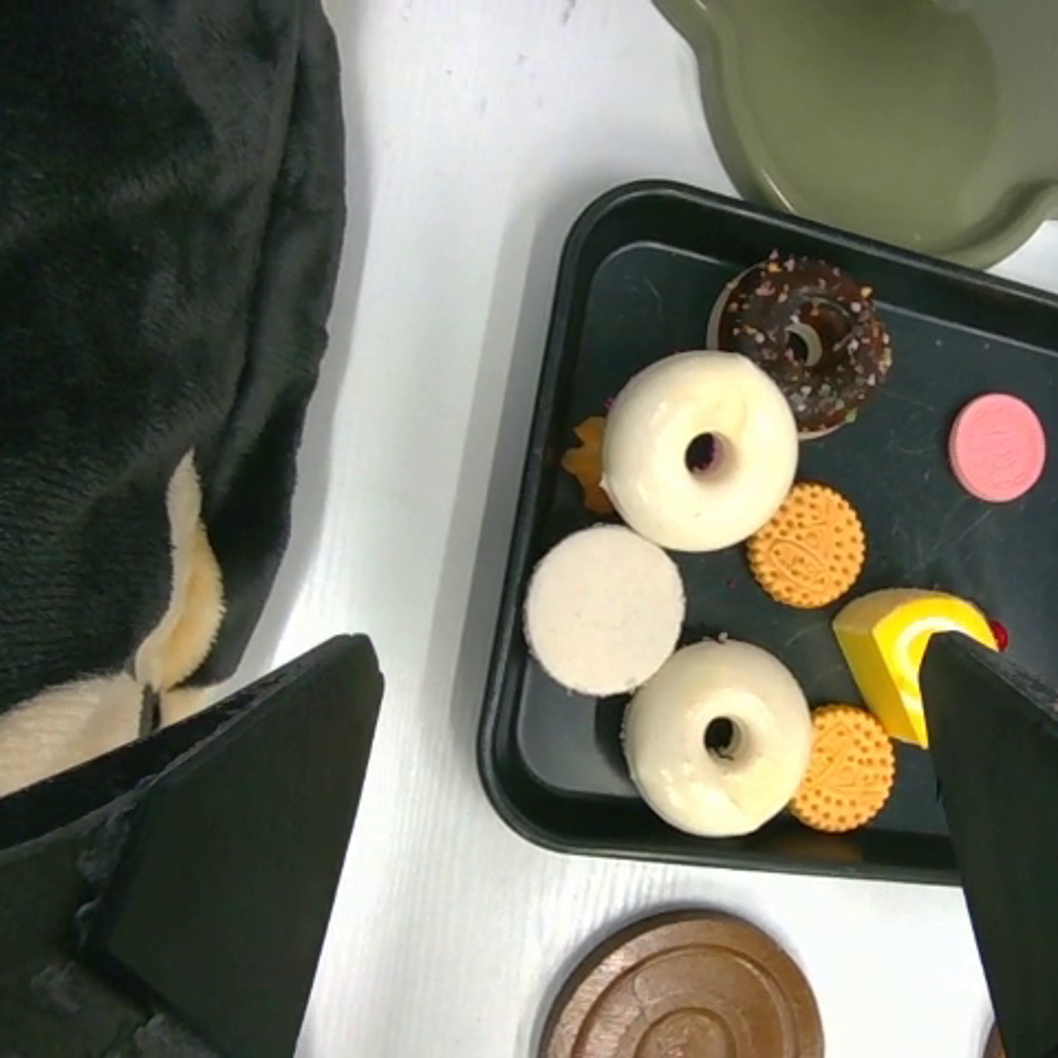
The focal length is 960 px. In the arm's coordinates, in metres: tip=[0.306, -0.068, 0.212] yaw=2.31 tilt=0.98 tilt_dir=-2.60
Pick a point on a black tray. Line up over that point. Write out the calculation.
Black tray: pixel (1026, 556)
Going straight down, the gripper lands at: (508, 623)
Error right in the image ≈ 0.225 m
Error up in the image ≈ 0.024 m
Image right, in the arm's axes = (cos(yaw), sin(yaw)) = (cos(2.31), sin(2.31)) = (-0.674, 0.739)
Image up, in the arm's axes = (-sin(yaw), cos(yaw)) = (-0.739, -0.674)
Move = error right × image right + error up × image up = 0.225 × (-0.674, 0.739) + 0.024 × (-0.739, -0.674) = (-0.169, 0.150) m
Target = tip + move = (0.306, -0.068) + (-0.169, 0.150) = (0.137, 0.082) m
Distance to move = √((-0.169)² + 0.150²) = 0.226 m
Lined up already (within 0.02 m)? 0.226 ≥ 0.02, so no
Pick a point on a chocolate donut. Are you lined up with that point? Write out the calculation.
Chocolate donut: pixel (792, 303)
Going straight down, the gripper lands at: (508, 623)
Error right in the image ≈ 0.102 m
Error up in the image ≈ 0.115 m
Image right, in the arm's axes = (cos(yaw), sin(yaw)) = (cos(2.31), sin(2.31)) = (-0.674, 0.739)
Image up, in the arm's axes = (-sin(yaw), cos(yaw)) = (-0.739, -0.674)
Move = error right × image right + error up × image up = 0.102 × (-0.674, 0.739) + 0.115 × (-0.739, -0.674) = (-0.154, -0.002) m
Target = tip + move = (0.306, -0.068) + (-0.154, -0.002) = (0.152, -0.070) m
Distance to move = √((-0.154)² + (-0.002)²) = 0.154 m
Lined up (within 0.02 m)? 0.154 ≥ 0.02, so no
